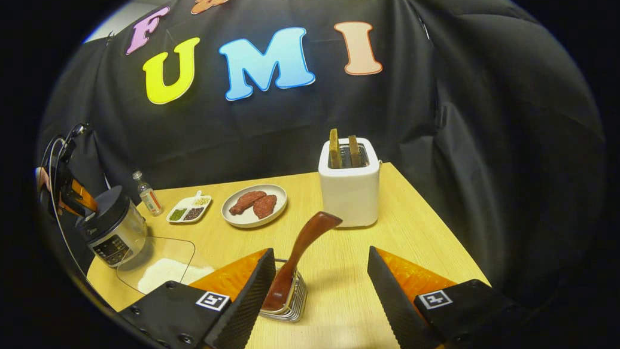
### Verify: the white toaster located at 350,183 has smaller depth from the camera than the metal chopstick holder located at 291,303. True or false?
false

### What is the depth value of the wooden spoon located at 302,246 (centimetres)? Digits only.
20.4

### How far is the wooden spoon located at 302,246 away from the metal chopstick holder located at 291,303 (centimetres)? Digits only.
9.6

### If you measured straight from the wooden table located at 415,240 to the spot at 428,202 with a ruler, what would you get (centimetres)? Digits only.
54.1

